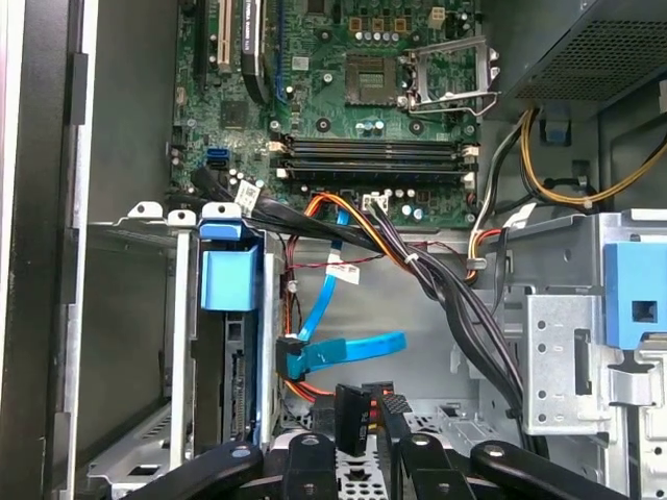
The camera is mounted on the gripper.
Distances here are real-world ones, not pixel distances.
Report the point-to-point distance between point x=172, y=200 and point x=449, y=345.
9.6 in
Is point x=172, y=200 nearer the camera than point x=449, y=345, or is it the reverse?
point x=172, y=200
How far from the camera would you say point x=372, y=128 is?
13.0 in
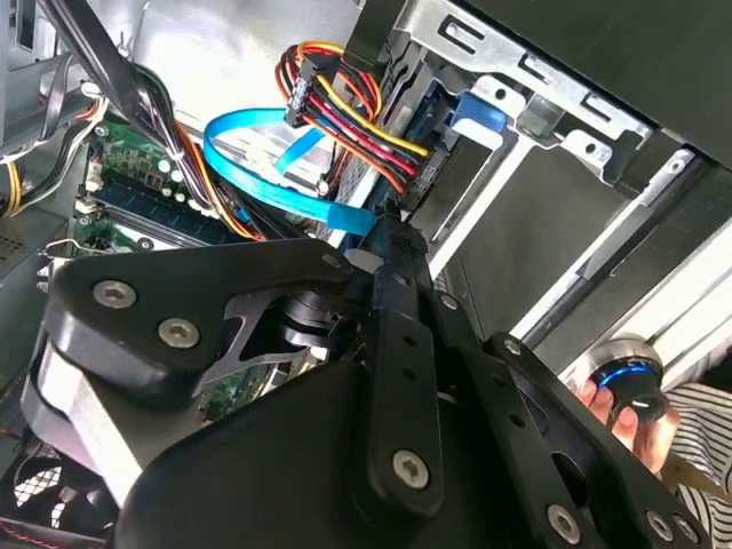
Report the point-to-point distance between point x=332, y=55 and point x=427, y=120.
1.6 in
Is point x=243, y=261 nearer the camera than point x=332, y=55, or is it the reverse?
point x=243, y=261
How far from the camera would you say point x=408, y=257 is?
5.3 in
